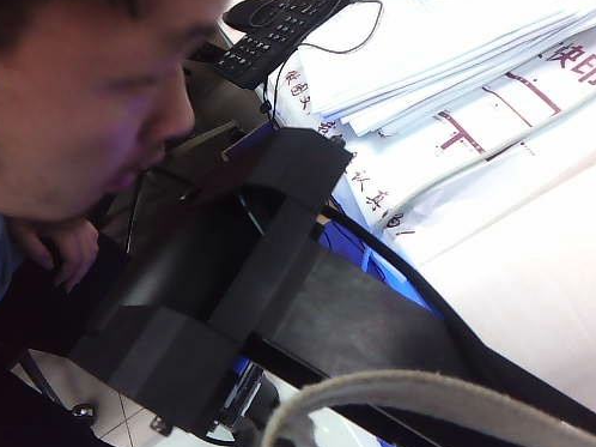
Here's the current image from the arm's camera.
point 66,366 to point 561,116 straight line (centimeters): 161.0
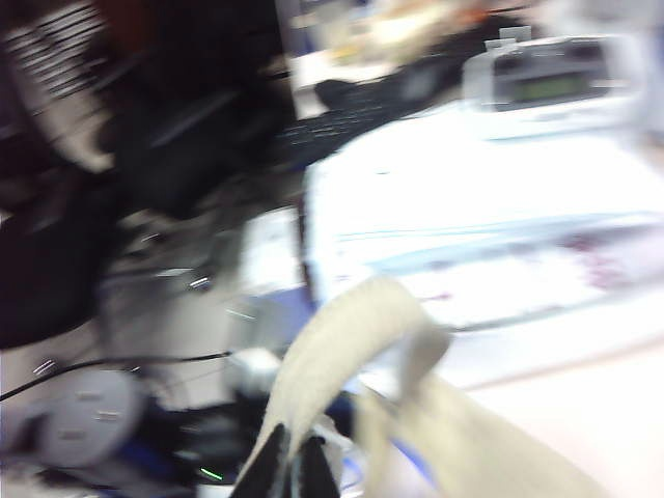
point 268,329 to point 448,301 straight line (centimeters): 28.7
